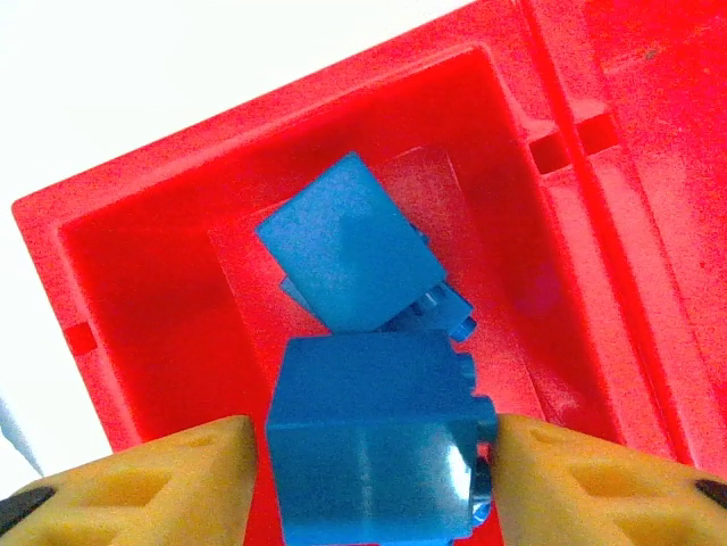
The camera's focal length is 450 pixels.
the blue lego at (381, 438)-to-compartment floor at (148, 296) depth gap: 4.3 centimetres
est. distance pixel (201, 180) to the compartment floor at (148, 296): 3.9 centimetres
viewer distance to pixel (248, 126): 9.6 centimetres
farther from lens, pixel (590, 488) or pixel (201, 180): pixel (201, 180)
